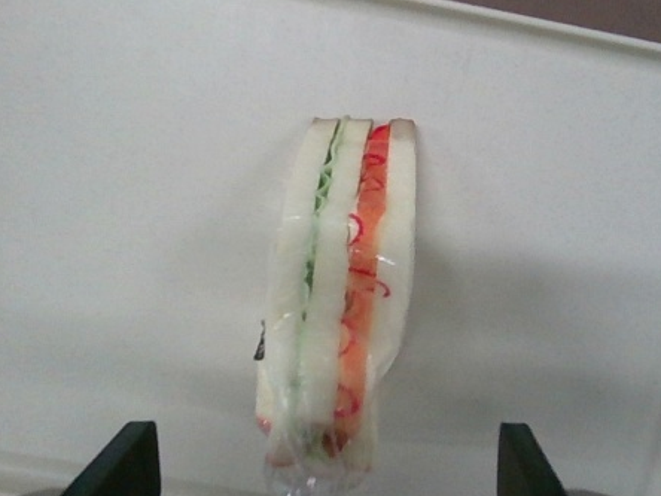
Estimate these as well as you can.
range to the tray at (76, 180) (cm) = 27
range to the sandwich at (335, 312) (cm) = 20
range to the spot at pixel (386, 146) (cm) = 23
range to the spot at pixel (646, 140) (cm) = 25
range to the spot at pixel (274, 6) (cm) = 25
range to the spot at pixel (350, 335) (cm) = 20
